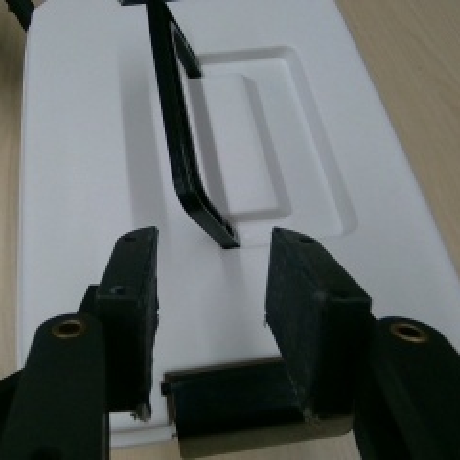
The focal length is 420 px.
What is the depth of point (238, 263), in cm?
16.9
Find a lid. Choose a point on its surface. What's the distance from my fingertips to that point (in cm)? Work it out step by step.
Where the fingertips would meet: pixel (204, 254), depth ~ 11.2 cm
Lid: pixel (81, 192), depth ~ 18.4 cm
Forward = object depth - fingertip depth = 18.4 - 11.2 = 7.2 cm
Right of the fingertips ~ -4.9 cm
Down from the fingertips ~ -2.3 cm
Straight-line distance = sqrt(forward**2 + right**2 + down**2) = sqrt(7.2**2 + (-4.9)**2 + (-2.3)**2) = 9.0 cm
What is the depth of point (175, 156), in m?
0.144
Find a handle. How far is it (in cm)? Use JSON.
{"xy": [179, 144], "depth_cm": 14.5}
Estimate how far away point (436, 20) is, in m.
0.440
